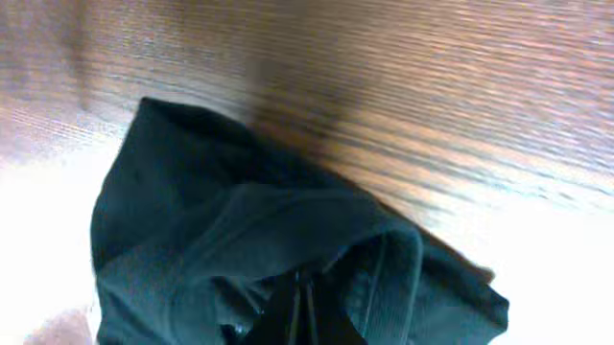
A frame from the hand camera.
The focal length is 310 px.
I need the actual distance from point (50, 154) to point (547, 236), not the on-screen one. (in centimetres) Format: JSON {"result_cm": 32}
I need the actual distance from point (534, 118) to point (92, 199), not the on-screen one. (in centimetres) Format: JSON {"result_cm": 27}
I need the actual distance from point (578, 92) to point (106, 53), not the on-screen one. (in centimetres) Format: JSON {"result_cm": 25}
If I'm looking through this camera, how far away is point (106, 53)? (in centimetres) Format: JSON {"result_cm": 19}
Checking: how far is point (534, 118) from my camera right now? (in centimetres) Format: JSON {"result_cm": 13}
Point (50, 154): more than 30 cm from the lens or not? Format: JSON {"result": false}
